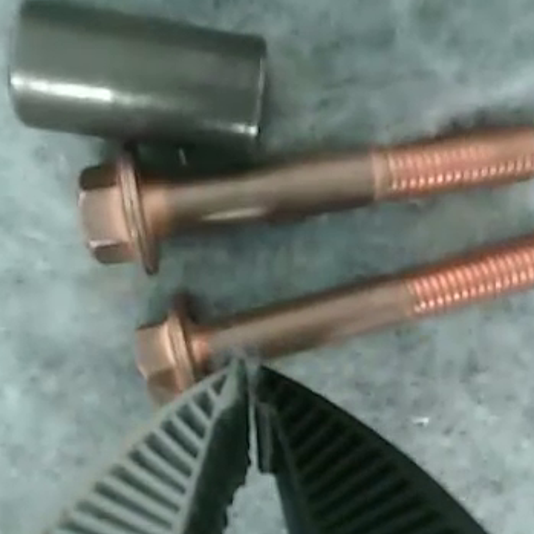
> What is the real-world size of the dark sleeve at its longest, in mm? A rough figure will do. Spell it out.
forty-one millimetres
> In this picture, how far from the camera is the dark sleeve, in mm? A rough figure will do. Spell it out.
one hundred thirteen millimetres
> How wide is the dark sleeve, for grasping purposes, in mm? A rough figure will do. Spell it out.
twenty millimetres
